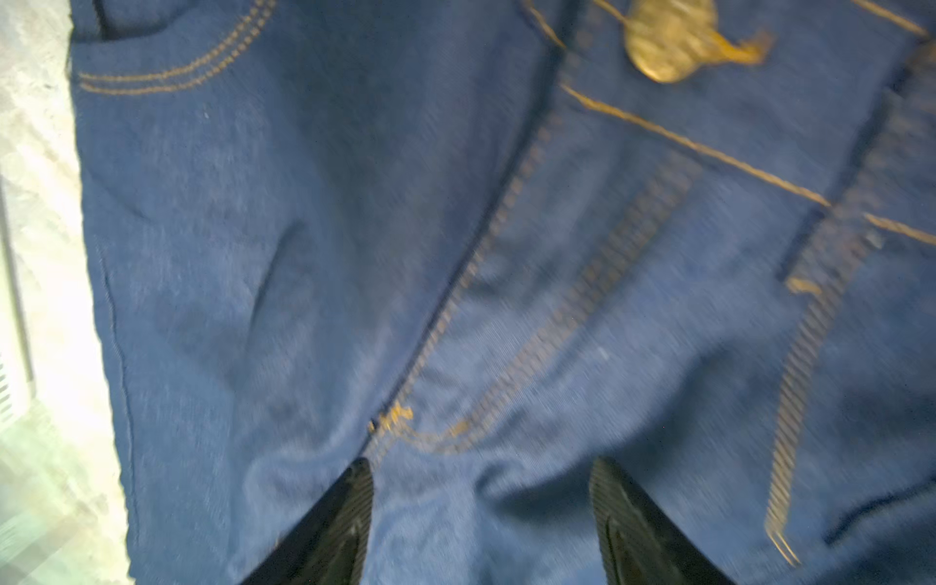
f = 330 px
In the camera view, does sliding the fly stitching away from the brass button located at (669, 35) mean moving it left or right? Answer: Left
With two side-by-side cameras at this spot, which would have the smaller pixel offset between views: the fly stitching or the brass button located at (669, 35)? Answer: The fly stitching
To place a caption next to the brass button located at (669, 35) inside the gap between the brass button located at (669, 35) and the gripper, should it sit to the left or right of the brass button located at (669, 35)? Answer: Left
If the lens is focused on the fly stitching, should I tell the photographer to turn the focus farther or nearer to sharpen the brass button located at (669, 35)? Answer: Nearer
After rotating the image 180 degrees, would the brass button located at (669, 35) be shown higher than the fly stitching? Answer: No
